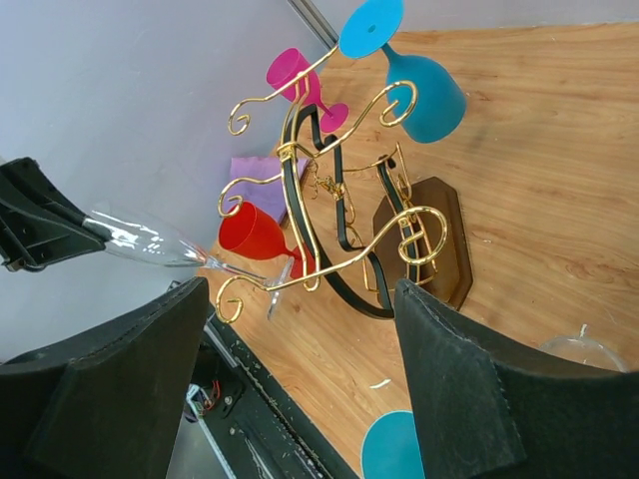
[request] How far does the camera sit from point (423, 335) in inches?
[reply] 4.3 inches
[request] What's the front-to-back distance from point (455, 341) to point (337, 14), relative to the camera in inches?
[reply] 31.8 inches
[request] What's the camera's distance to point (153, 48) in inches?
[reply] 30.2 inches
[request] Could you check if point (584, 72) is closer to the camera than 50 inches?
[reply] Yes
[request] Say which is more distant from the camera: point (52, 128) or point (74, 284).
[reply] Point (74, 284)
